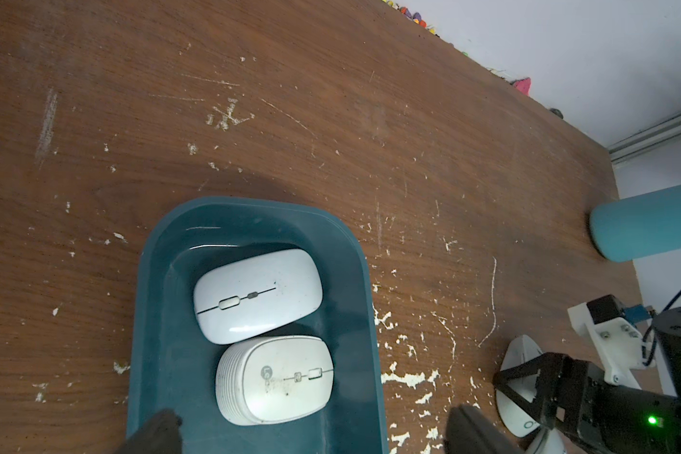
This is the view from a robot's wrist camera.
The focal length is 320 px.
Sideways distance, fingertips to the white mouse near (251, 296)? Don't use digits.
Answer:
Forty-two millimetres to the left.
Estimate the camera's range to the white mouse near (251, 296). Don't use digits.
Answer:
Two hundred forty-eight millimetres.
